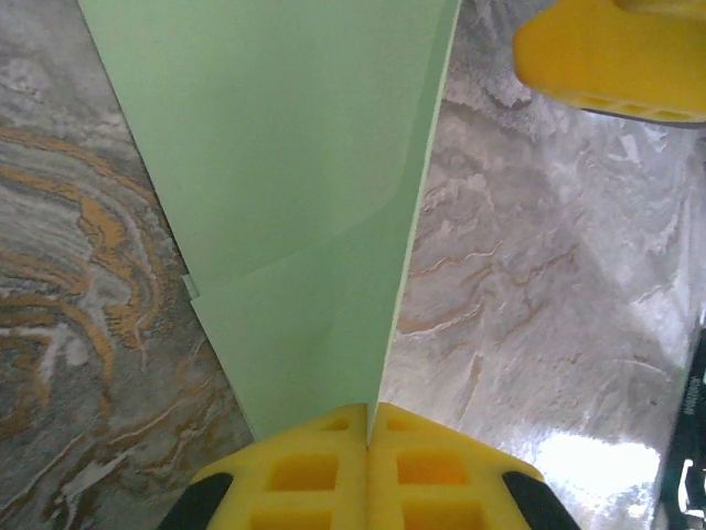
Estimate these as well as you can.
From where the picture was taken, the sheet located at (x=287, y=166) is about 11 centimetres away.
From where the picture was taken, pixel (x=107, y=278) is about 8 centimetres away.
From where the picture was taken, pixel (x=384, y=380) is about 12 centimetres away.
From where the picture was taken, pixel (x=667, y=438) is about 31 centimetres away.
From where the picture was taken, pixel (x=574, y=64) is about 12 centimetres away.
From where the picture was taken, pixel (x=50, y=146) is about 7 centimetres away.
